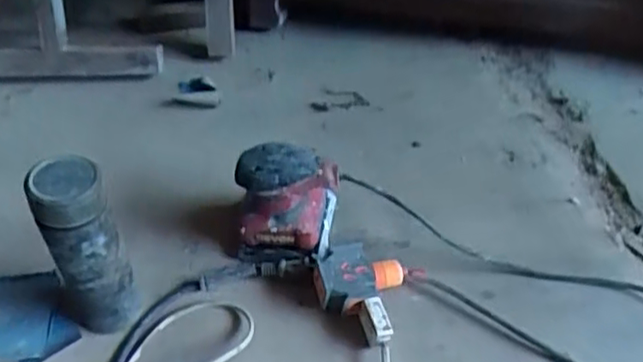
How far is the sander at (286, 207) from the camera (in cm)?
75.0
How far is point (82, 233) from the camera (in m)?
0.637
